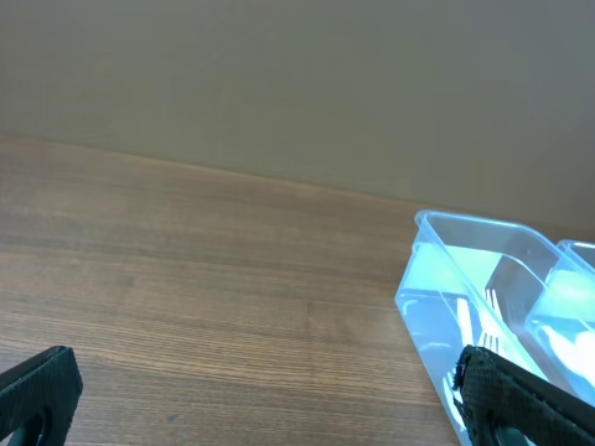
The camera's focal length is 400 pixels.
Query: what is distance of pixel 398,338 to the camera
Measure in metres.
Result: 0.375 metres, roughly.
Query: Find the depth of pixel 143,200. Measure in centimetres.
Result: Estimated at 48.6 centimetres.
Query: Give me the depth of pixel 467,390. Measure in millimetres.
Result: Roughly 95 millimetres.
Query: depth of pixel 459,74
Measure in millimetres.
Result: It's about 570 millimetres away.
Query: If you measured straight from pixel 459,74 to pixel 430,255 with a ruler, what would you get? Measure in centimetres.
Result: The distance is about 32.9 centimetres.
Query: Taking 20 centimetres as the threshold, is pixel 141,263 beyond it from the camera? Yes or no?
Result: Yes.
